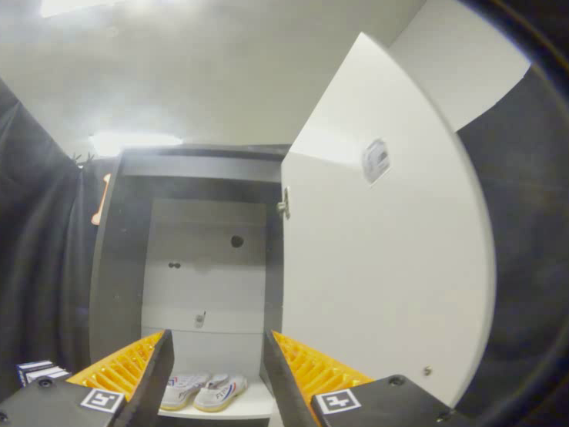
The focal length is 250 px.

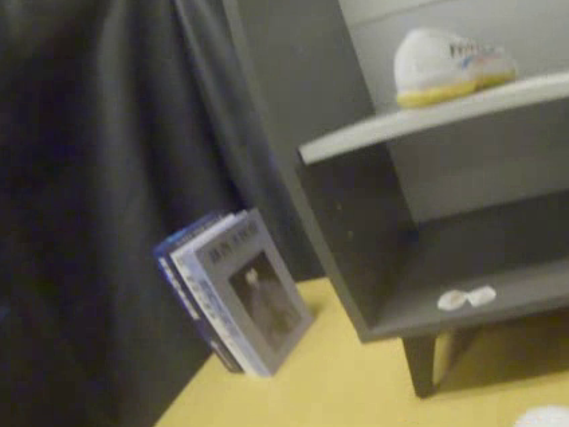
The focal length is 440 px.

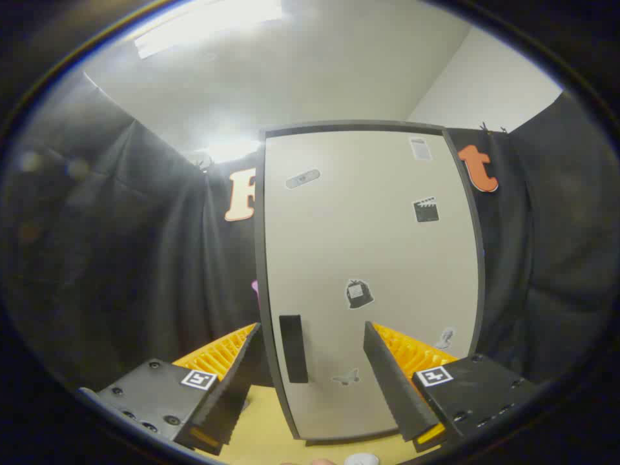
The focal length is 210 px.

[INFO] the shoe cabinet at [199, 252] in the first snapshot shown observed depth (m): 0.667
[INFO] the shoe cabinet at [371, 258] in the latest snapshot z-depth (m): 0.278
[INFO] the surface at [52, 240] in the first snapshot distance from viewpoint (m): 0.708
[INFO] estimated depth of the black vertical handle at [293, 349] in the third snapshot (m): 0.256
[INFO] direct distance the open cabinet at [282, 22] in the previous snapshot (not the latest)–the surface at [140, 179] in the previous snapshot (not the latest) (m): 0.575
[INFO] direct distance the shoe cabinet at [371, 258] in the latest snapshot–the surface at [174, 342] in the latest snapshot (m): 0.826
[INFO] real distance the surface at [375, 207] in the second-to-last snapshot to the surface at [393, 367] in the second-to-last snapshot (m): 0.235
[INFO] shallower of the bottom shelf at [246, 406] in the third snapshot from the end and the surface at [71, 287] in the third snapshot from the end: bottom shelf at [246, 406] in the third snapshot from the end
